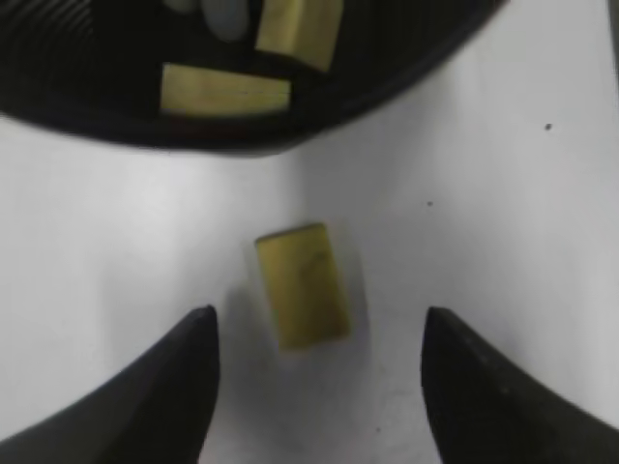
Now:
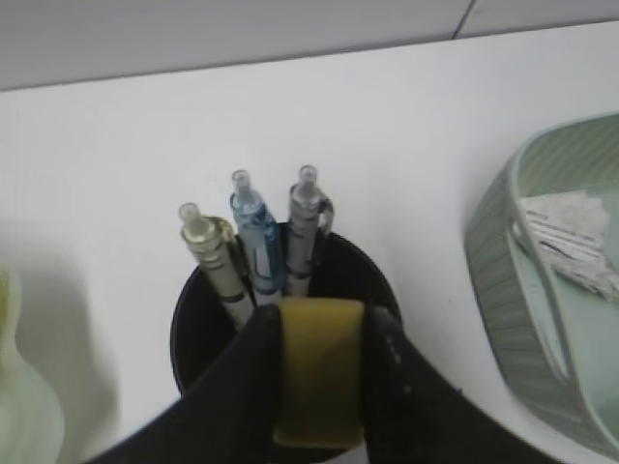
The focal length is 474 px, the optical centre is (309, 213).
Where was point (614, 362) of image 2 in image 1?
out of view
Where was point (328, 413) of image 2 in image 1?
moved
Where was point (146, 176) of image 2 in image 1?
out of view
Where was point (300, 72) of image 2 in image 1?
out of view
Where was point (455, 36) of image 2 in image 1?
out of view
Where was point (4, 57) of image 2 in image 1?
out of view
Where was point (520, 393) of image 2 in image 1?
out of view
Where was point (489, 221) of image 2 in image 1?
out of view
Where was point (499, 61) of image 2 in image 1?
out of view
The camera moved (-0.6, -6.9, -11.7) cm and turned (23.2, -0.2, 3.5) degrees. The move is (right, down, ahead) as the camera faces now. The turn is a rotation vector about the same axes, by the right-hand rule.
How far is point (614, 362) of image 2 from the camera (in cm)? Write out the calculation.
Match in image 1: out of view, so can't triangulate
Depth ~ 27.6 cm
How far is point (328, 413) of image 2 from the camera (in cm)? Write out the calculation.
Match in image 1: it moved, so can't triangulate
Depth ~ 10.6 cm
